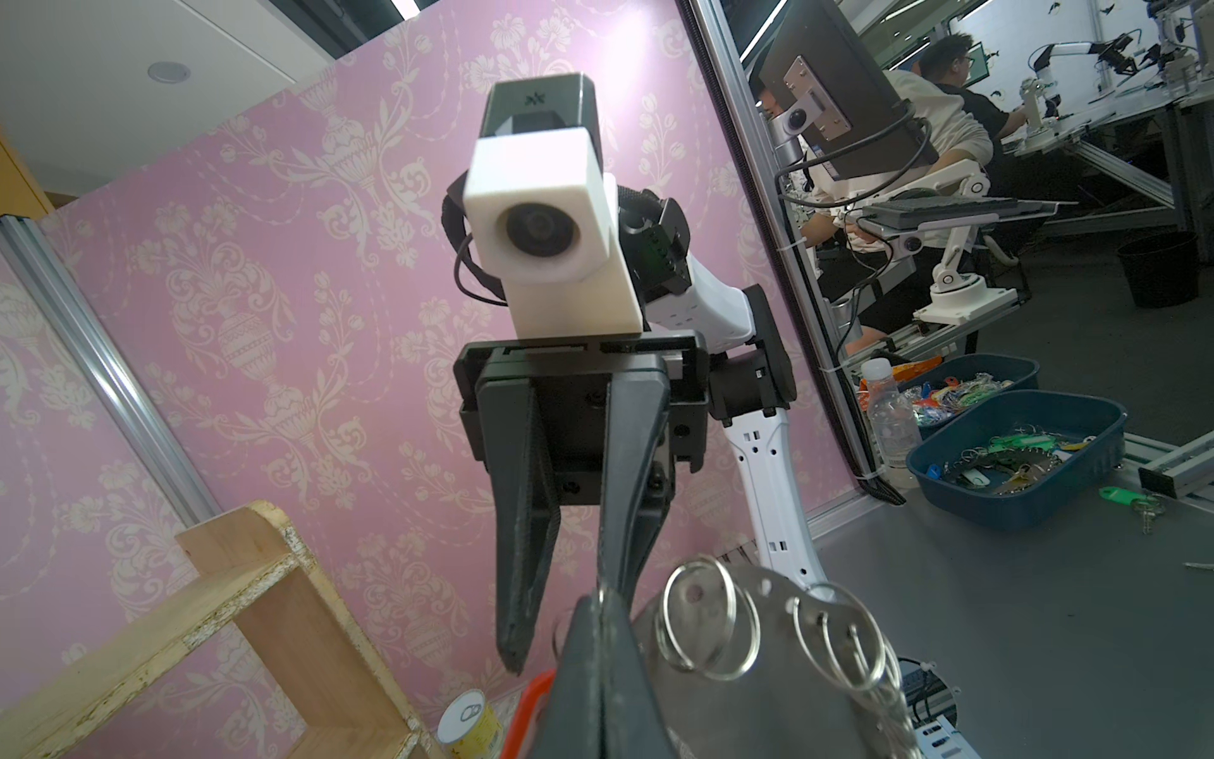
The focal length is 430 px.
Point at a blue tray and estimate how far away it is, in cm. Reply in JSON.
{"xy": [1081, 417], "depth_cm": 60.4}
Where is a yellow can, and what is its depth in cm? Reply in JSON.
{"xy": [470, 734], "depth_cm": 61.0}
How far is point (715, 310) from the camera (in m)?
0.380
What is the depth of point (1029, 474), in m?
0.579
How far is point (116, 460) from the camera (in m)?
0.615
